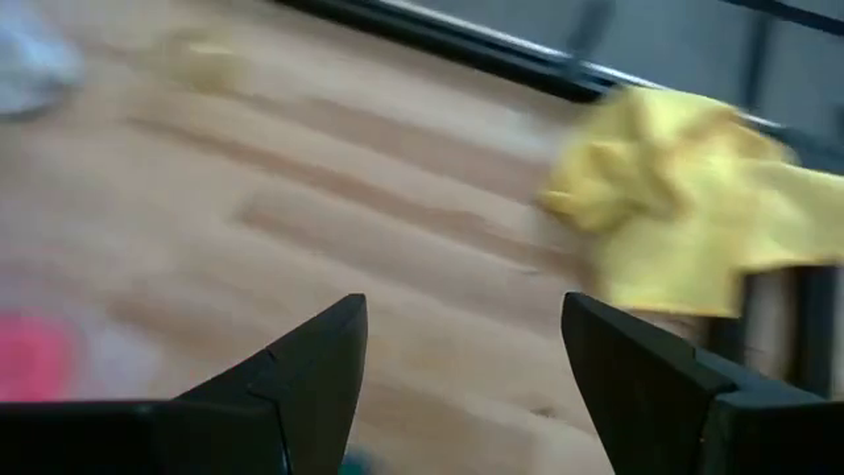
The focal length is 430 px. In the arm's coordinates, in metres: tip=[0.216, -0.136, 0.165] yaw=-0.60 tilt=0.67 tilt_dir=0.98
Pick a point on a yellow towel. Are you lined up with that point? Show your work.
Yellow towel: at (690, 191)
Spot straight below the gripper: (446, 353)
Gap right in the image: about 0.149 m
Gap up in the image: about 0.094 m
Image right, in the arm's axes = (cos(yaw), sin(yaw)) = (cos(-0.60), sin(-0.60)) = (0.825, -0.565)
Image up, in the arm's axes = (-sin(yaw), cos(yaw)) = (0.565, 0.825)
Move = gap right * image right + gap up * image up = 0.149 * (0.825, -0.565) + 0.094 * (0.565, 0.825) = (0.176, -0.007) m
Goal = tip + move = (0.216, -0.136) + (0.176, -0.007) = (0.392, -0.143) m
Distance to move = sqrt(0.176^2 + (-0.007)^2) = 0.176 m
Lined up (within 0.02 m)? 0.176 >= 0.02, so no
